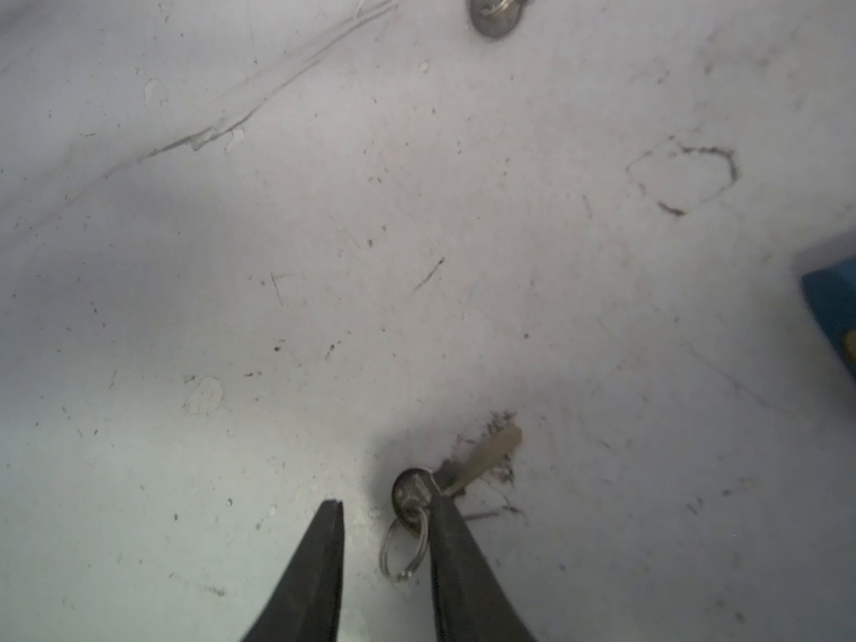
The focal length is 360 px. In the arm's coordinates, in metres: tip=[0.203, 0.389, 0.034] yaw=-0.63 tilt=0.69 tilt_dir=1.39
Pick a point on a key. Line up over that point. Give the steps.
Key: pixel (412, 487)
Going straight down, the gripper lands at: (395, 496)
Gap right in the image ≈ 0.005 m
Gap up in the image ≈ 0.003 m
Image right, in the arm's axes = (cos(yaw), sin(yaw)) = (cos(-0.63), sin(-0.63)) = (0.808, -0.589)
Image up, in the arm's axes = (-sin(yaw), cos(yaw)) = (0.589, 0.808)
Move = gap right * image right + gap up * image up = 0.005 * (0.808, -0.589) + 0.003 * (0.589, 0.808) = (0.006, -0.001) m
Goal = tip + move = (0.203, 0.389) + (0.006, -0.001) = (0.209, 0.388) m
Length of the move = sqrt(0.006^2 + (-0.001)^2) = 0.006 m
Already lined up (within 0.02 m)? 0.006 < 0.02, so yes
